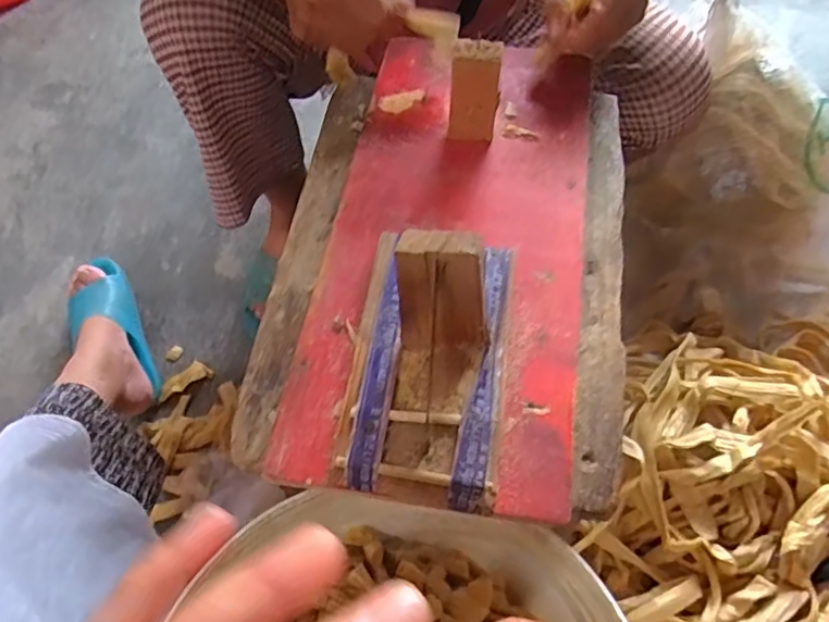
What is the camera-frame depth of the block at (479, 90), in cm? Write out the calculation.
Opposite edges: (478, 40), (470, 141)
True size parallel to the image plane: about 7.1 cm
Size in the image = sqrt((478 - 470)^2 + (141 - 40)^2) = 101 px
Focal length: about 660 px
Distance from the camera = focal length * true size / size in the image = 660 * 7.1 / 101 = 46.4 cm
